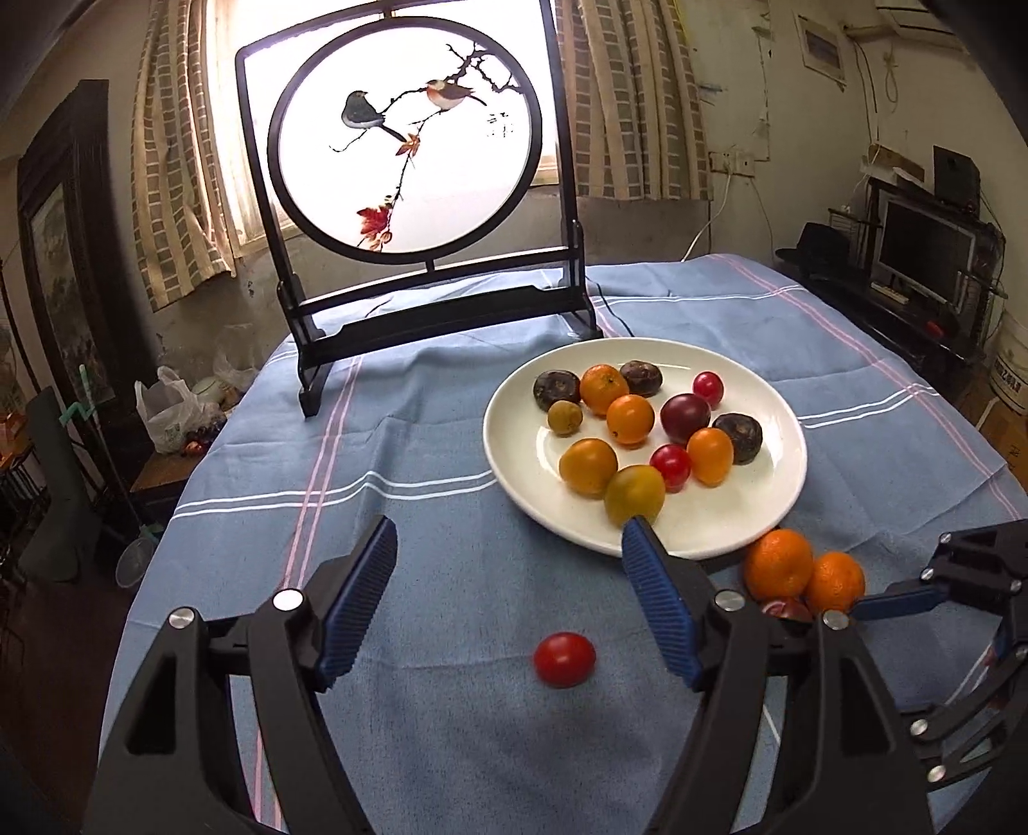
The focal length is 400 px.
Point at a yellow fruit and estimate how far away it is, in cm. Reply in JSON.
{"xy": [586, 467], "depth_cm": 24.9}
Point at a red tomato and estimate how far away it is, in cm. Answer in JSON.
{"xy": [565, 656], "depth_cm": 16.6}
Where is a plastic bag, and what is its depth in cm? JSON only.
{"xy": [237, 360], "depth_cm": 107.4}
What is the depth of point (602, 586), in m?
0.217
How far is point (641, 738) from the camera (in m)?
0.138
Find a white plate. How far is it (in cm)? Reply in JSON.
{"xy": [701, 520], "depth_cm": 23.4}
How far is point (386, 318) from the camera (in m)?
0.444
